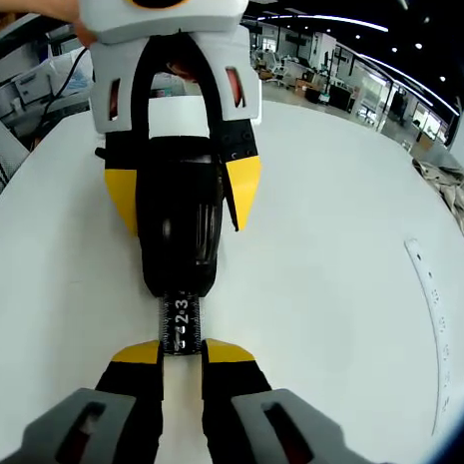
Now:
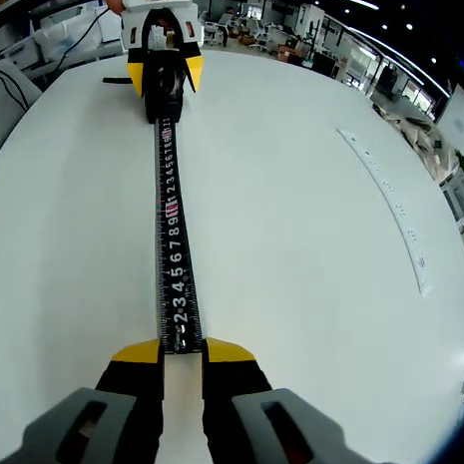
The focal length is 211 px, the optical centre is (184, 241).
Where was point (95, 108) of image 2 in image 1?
[75, 219]
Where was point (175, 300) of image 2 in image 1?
moved
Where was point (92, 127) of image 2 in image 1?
[66, 273]
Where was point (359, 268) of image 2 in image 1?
out of view
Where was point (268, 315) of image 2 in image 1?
out of view
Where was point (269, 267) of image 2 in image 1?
out of view
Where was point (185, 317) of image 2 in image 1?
moved
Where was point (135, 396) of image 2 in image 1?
on the gripper
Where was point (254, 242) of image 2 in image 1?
out of view
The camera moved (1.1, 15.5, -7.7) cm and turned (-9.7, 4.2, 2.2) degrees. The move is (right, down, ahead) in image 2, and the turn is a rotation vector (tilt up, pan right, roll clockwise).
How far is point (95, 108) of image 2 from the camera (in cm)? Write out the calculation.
In image 1: (75, 219)
Lens distortion: too large to triangulate
Depth by eye ≈ 25.4 cm
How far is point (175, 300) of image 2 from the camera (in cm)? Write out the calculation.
In image 1: it moved, so can't triangulate
Depth by eye ≈ 12.6 cm
